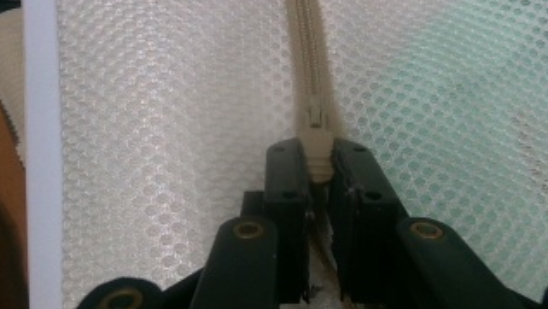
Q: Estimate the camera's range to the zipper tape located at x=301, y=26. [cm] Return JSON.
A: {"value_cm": 12.8}
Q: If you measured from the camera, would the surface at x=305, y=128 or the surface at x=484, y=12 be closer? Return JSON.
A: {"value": "surface at x=305, y=128"}
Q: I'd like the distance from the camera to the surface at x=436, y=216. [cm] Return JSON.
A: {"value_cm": 11.6}
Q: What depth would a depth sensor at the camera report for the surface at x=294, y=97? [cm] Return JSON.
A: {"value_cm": 11.0}
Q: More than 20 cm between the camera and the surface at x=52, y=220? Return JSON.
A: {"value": false}
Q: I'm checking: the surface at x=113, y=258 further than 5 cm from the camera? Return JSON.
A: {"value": true}
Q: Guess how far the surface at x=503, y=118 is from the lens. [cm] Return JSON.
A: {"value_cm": 12.3}
